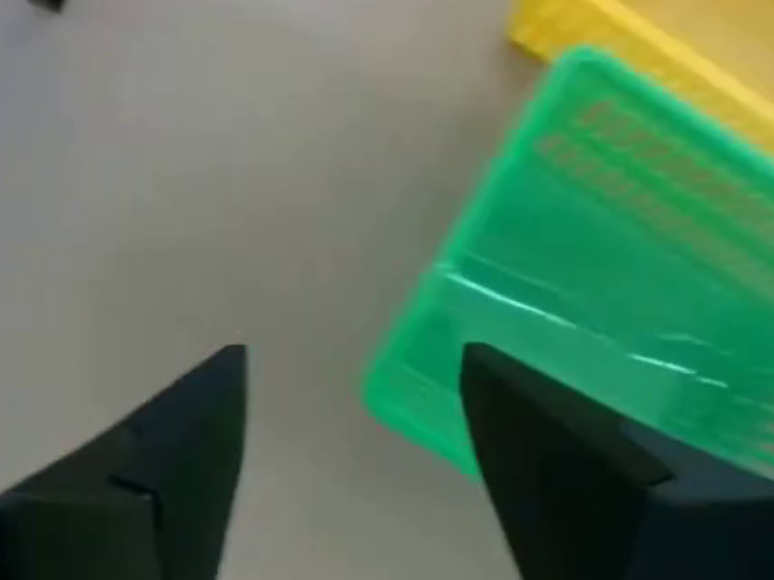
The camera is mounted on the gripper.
Depth-wise, along the approach, the green basket at <642, 316> lies in front of the fingers by 10.3 centimetres.
The lateral move that lines the hand up with the green basket at <642, 316> is 11.0 centimetres right.
